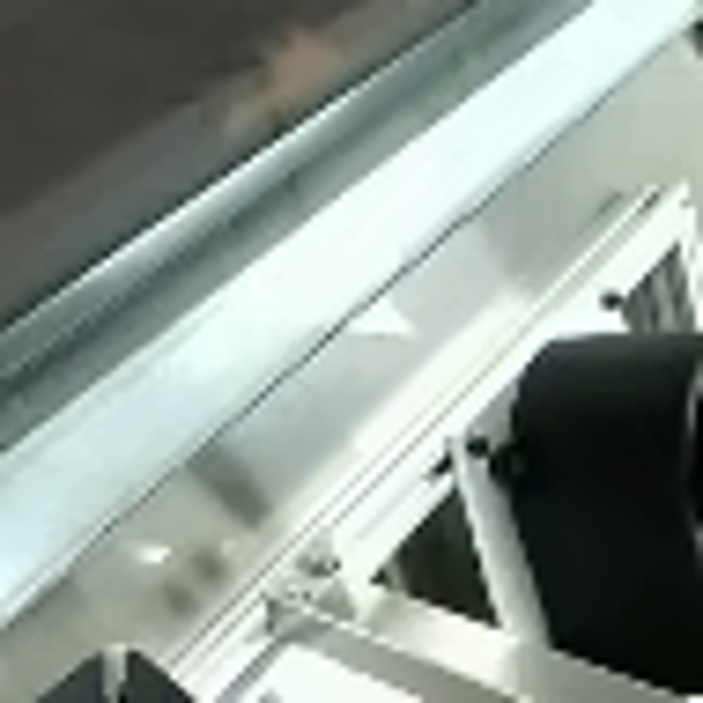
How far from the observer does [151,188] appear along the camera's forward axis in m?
0.56

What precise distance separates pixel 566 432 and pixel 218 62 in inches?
7.70

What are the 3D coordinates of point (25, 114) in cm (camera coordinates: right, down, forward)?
(-9.5, -7.0, 51.7)

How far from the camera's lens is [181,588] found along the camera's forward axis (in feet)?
1.82

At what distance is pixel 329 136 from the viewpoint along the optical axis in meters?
0.64

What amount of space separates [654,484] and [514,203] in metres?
0.14

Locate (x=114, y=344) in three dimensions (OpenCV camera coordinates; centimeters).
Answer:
(-7.1, -0.2, 53.6)

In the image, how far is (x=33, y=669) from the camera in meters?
0.49

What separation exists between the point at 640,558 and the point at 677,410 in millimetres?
58

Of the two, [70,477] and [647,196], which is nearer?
[70,477]

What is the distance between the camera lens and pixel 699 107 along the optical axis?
90.4 cm

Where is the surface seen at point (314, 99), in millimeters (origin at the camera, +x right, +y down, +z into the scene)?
(-13, -89, 642)

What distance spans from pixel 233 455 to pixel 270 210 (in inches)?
3.44

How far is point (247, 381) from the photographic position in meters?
0.58

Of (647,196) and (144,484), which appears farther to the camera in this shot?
(647,196)

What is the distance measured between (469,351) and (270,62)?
0.15 meters

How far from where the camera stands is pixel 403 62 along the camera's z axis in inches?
27.17

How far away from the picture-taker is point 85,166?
0.54 meters

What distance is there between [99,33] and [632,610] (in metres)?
0.30

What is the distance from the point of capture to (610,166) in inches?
32.35
